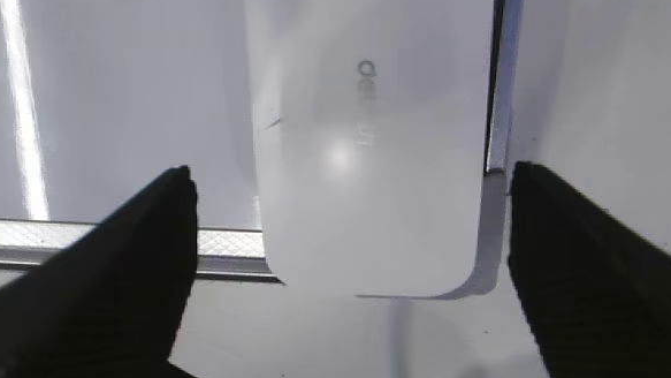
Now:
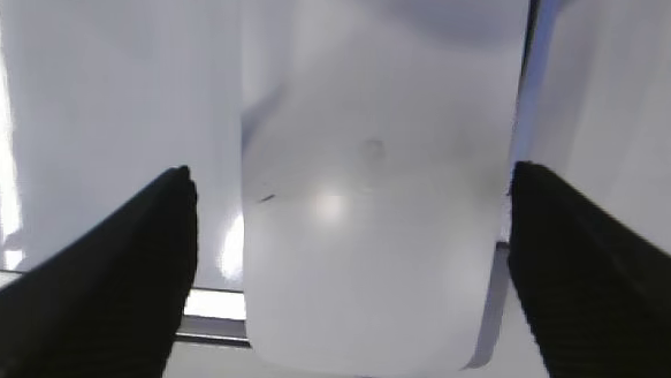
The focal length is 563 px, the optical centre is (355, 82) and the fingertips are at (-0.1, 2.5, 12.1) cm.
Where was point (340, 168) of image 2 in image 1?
[338, 95]
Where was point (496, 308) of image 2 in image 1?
[493, 236]
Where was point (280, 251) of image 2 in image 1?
[290, 176]
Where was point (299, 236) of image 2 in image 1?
[307, 161]
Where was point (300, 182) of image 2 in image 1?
[304, 109]
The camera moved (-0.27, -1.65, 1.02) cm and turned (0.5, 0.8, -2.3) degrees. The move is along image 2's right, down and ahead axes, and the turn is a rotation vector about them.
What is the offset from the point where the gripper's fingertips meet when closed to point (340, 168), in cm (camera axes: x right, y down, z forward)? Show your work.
In image 1: (338, 95)
Lens distortion: small
With the camera's turn undone = (338, 95) rotated by (-0.5, -0.8, 2.3) degrees = (330, 99)
Shift in y = 99 - 168 = -69 px
Pixels from centre = 99 - 82 = 17 px
Depth = (focal length * move down - pixels from centre * move ahead) / shift = (563 * (-1.65) - 17 * 1.02) / (-69) = (-928.95 - 17.34) / (-69) = -946.29 / (-69) = 13.7 cm
Right of the camera = (x - centre x) * depth / focal length = (340 - 355) * 13.7 / 563 = -0.4 cm
Down from the camera = (y - centre y) * depth / focal length = (168 - 82) * 13.7 / 563 = 2.1 cm
Offset = (right, down, depth) - fingertips = (-0.4, 2.1, 13.7) - (-0.1, 2.5, 12.1) = (-0.3, -0.4, 1.6) cm
Would the fingertips close on that exact spot? no
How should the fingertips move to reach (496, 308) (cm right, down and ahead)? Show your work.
In image 1: (493, 236)
Lens distortion: small
With the camera's turn undone = (493, 236) rotated by (-0.5, -0.8, 2.3) degrees = (479, 246)
Shift in y = 246 - 308 = -62 px
Pixels from centre = 246 - 82 = 164 px
Depth = (focal length * move down - pixels from centre * move ahead) / shift = (563 * (-1.65) - 164 * 1.02) / (-62) = (-928.95 - 167.28) / (-62) = -1096.23 / (-62) = 17.7 cm
Right of the camera = (x - centre x) * depth / focal length = (496 - 355) * 17.7 / 563 = 4.4 cm
Down from the camera = (y - centre y) * depth / focal length = (308 - 82) * 17.7 / 563 = 7.1 cm
Offset = (right, down, depth) - fingertips = (4.4, 7.1, 17.7) - (-0.1, 2.5, 12.1) = (4.5, 4.6, 5.6) cm
Would the fingertips close on that exact spot? no
